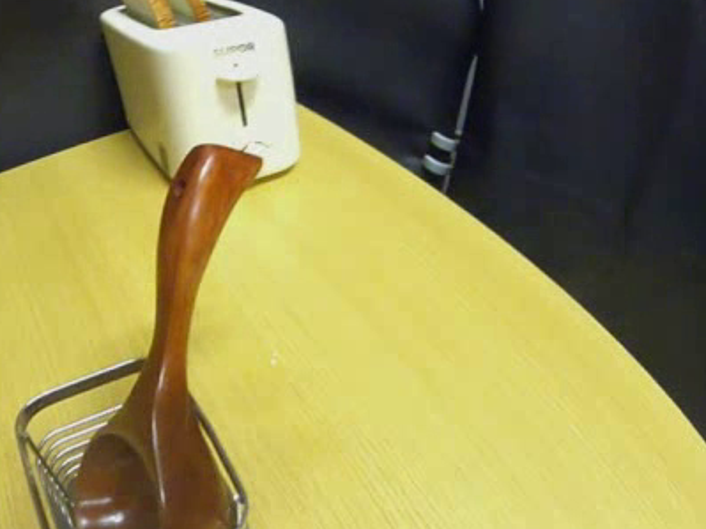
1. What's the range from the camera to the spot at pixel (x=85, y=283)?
391 millimetres.
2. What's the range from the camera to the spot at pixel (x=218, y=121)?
447 millimetres.
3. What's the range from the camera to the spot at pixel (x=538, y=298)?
422 millimetres.
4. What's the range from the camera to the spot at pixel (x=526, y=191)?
690 millimetres.
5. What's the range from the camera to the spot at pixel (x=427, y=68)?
719 millimetres.
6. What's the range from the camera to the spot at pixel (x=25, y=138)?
510 millimetres.
